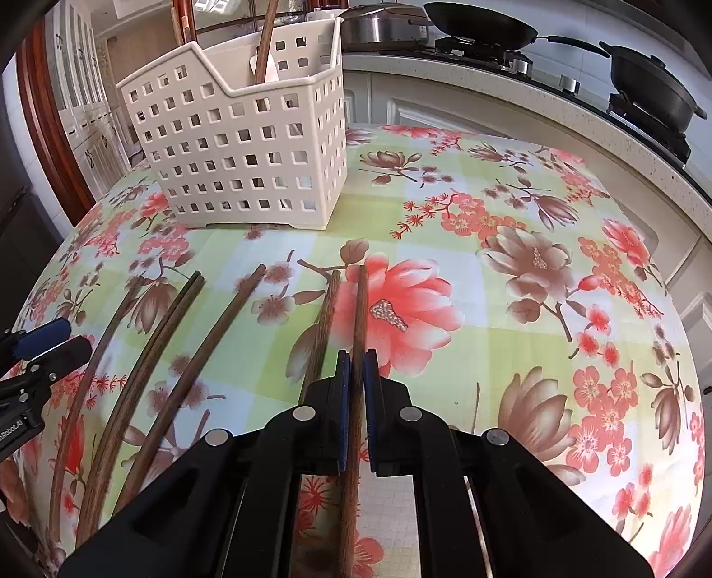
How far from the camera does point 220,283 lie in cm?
17.1

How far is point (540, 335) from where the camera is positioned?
135 mm

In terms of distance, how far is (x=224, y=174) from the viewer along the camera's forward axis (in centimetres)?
16.5

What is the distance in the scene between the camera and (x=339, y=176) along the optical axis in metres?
0.21

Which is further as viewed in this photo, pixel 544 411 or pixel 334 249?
pixel 334 249

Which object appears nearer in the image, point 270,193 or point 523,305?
point 523,305

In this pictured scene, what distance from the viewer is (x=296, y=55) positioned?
151 millimetres

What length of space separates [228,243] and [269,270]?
0.05 meters

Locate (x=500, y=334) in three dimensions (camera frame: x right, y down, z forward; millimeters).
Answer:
(80, 25, 138)

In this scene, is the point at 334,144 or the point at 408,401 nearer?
the point at 408,401

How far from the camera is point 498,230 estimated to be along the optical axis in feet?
0.63

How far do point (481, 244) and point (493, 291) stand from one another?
0.04 metres

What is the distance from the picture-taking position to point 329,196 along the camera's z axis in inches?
7.35

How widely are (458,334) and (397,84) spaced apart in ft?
1.93

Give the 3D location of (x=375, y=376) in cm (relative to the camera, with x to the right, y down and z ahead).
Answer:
(0.7, 3.3, 10.0)

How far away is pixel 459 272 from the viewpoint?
0.17 m

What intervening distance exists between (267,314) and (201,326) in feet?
0.15

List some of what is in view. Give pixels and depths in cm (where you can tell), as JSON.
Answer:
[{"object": "black wok", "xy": [476, 23]}, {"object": "table", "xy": [511, 354], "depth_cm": 13.0}, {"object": "black pan", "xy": [646, 94]}, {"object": "kitchen counter", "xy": [558, 106], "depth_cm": 25.5}]
